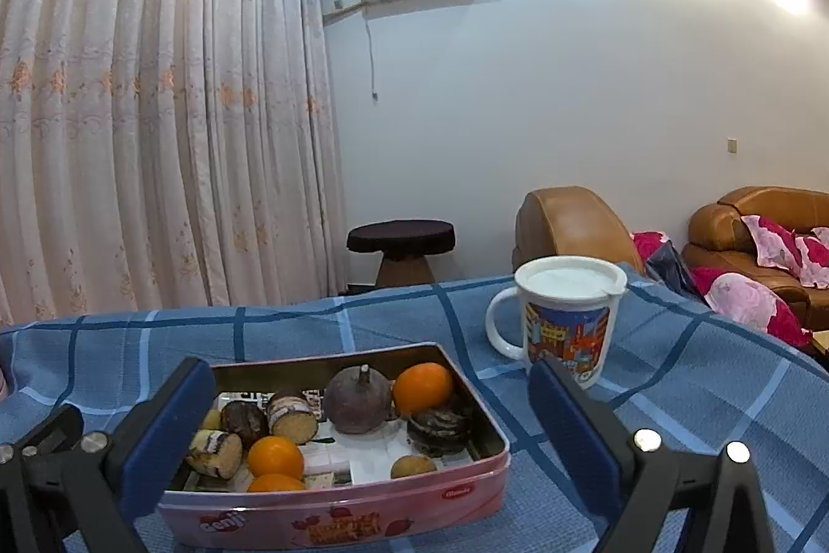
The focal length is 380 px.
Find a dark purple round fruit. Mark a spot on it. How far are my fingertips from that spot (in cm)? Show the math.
Where the fingertips would meet: at (370, 357), depth ~ 12.9 cm
Dark purple round fruit: at (358, 400), depth ~ 25.0 cm
Ahead = object depth - fingertip depth = 25.0 - 12.9 = 12.1 cm
Right of the fingertips ~ -0.7 cm
Down from the fingertips ~ 6.5 cm
Total distance = sqrt(ahead**2 + right**2 + down**2) = sqrt(12.1**2 + (-0.7)**2 + 6.5**2) = 13.8 cm
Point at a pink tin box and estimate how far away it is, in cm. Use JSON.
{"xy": [479, 496], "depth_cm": 16.6}
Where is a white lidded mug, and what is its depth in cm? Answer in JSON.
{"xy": [563, 319], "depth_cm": 25.7}
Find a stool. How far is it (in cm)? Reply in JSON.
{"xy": [402, 247], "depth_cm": 205.3}
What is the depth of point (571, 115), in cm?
203.8
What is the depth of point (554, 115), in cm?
208.1
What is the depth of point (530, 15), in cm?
194.9
